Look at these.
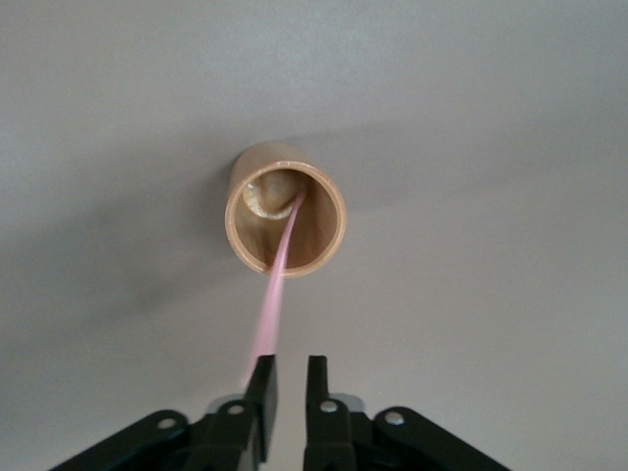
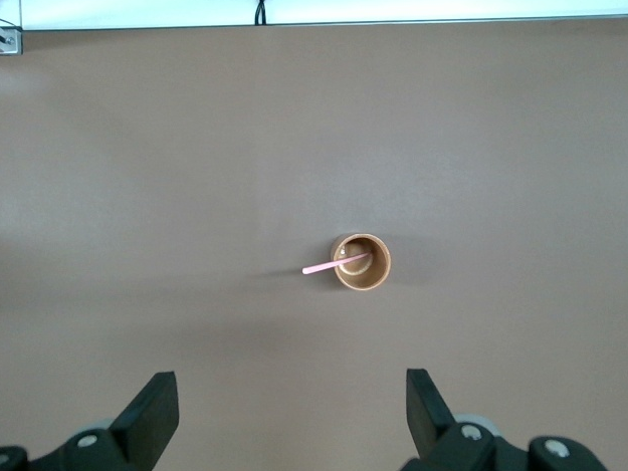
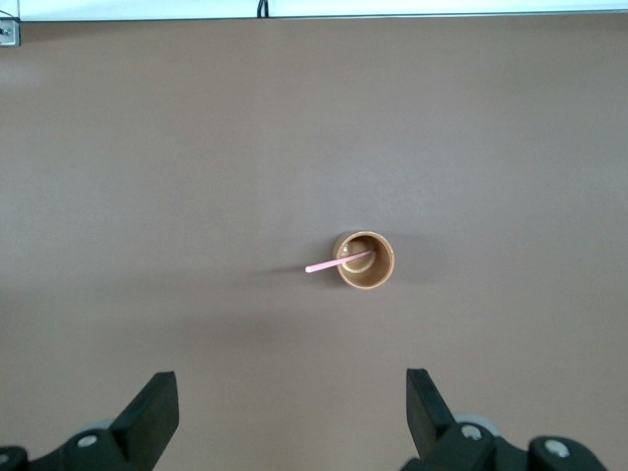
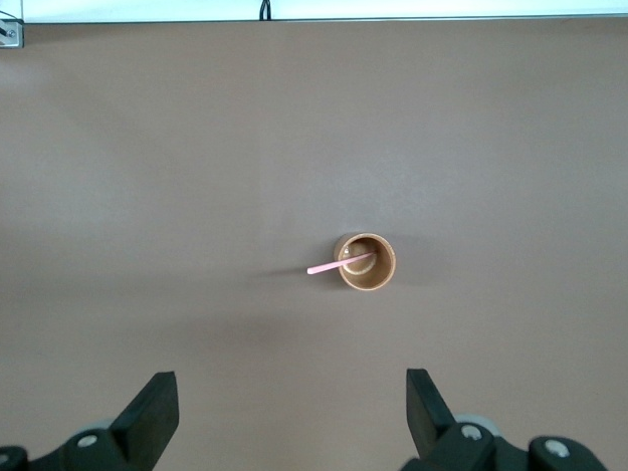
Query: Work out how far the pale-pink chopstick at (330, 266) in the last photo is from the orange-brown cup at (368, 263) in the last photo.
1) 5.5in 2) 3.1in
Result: 2
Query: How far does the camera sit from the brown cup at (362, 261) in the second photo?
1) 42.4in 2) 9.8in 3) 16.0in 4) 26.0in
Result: 4
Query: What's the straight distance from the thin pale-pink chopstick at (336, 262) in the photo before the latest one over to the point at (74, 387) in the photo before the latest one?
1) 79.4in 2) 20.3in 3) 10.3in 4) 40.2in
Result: 2
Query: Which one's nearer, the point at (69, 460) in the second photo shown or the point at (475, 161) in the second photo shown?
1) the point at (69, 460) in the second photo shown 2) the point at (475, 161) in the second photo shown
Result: 1
